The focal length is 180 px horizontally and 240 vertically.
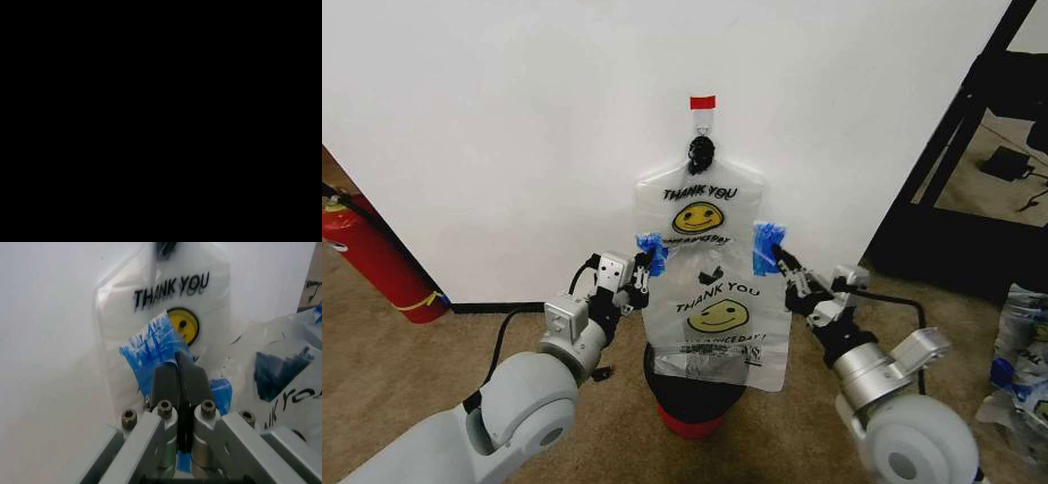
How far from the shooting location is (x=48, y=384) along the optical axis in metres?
0.344

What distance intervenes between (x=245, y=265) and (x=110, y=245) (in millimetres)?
337

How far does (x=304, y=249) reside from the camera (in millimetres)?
526

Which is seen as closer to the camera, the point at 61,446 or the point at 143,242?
the point at 143,242

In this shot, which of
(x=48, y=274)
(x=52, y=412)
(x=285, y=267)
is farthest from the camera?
(x=285, y=267)

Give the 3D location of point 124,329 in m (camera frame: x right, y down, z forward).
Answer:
(-0.071, -0.048, 0.340)

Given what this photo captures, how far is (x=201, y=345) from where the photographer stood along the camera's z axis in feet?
1.460

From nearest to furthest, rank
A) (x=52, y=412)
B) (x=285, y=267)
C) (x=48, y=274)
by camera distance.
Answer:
(x=48, y=274), (x=52, y=412), (x=285, y=267)

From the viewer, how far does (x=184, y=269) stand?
1.190 ft

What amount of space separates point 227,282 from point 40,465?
53.5 cm

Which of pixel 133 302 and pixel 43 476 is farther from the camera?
pixel 43 476

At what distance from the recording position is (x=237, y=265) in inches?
17.23

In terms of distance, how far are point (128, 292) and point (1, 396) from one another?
0.888 feet

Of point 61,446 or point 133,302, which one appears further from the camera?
point 61,446

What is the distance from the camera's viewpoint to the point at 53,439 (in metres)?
0.391

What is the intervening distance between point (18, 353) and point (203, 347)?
1.256 ft

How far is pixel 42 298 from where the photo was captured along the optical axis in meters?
0.291

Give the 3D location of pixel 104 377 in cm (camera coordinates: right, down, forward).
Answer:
(-12.1, 2.3, 38.0)

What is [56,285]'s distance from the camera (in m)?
0.293

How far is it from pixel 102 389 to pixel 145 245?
0.242m

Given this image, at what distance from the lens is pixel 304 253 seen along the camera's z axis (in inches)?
20.98

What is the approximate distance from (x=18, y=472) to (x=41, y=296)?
30.2cm

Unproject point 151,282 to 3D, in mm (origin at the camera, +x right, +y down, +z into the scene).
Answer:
(-18, -113, 331)
